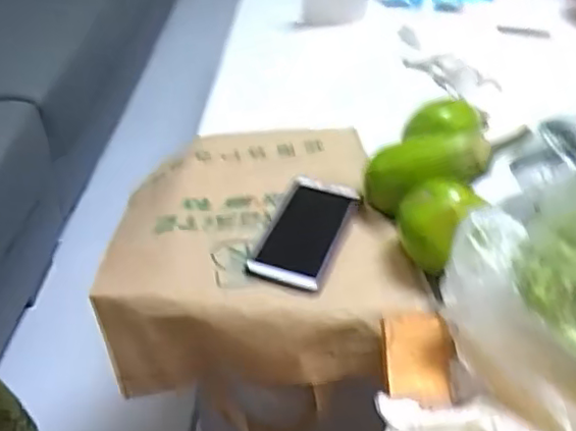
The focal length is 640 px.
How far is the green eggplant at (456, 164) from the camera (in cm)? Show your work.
Edges: (365, 200), (526, 126)
True span parallel to the image plane ≈ 16.9 cm
Span in the image = sqrt((526 - 365)^2 + (200 - 126)^2) = 177 px
Distance from the camera = focal length * true span / span in the image = 640 * 16.9 / 177 = 61.1 cm
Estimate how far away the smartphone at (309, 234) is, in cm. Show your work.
Edges: (323, 183), (279, 284)
True span parallel to the image plane ≈ 11.3 cm
Span in the image = sqrt((323 - 279)^2 + (284 - 183)^2) = 110 px
Distance from the camera = focal length * true span / span in the image = 640 * 11.3 / 110 = 65.7 cm
